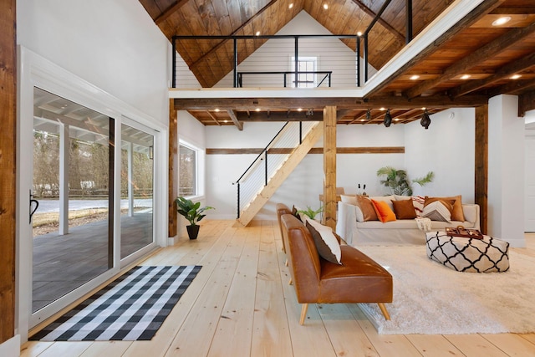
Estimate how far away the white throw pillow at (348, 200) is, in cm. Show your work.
Edge pixels: (340, 199), (356, 200)
Real span ≈ 31.3 cm
Span in pixels = √((356 - 340)² + (200 - 199)²) = 16 px
Focal length ≈ 270 px
Distance from the camera = focal length · real span / span in pixels = 270 · 31.3 / 16 = 528.2 cm
